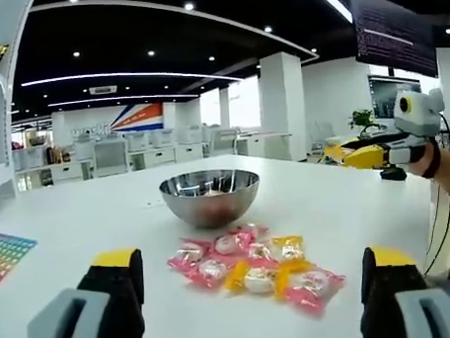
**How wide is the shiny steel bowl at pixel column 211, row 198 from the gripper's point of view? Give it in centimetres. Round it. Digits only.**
16

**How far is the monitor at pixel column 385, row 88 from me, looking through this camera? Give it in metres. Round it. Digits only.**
0.83

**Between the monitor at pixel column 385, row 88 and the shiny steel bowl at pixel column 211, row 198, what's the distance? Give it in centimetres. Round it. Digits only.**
95

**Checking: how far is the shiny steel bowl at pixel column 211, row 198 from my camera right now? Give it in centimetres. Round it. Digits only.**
31

